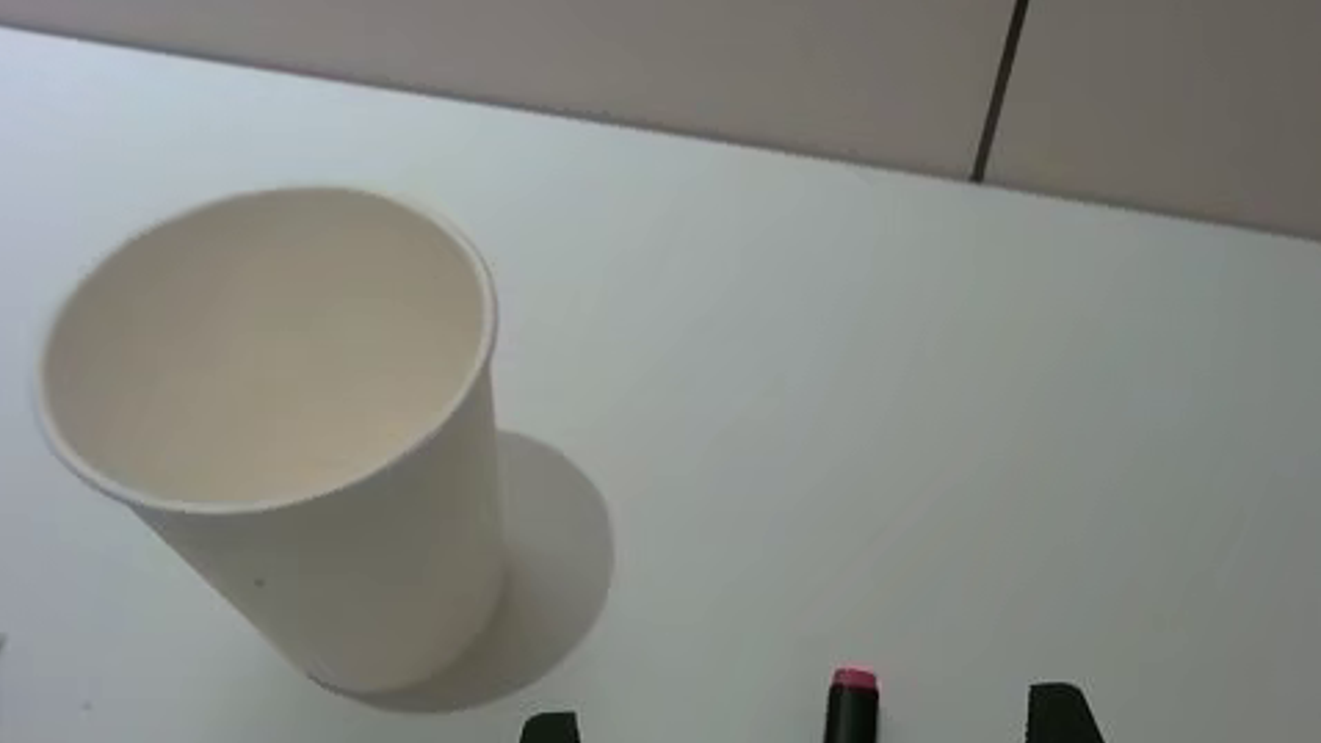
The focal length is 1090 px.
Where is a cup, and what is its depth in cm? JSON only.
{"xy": [266, 377], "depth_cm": 26.6}
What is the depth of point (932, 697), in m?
0.318
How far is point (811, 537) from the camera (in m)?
0.343
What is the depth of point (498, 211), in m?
0.408
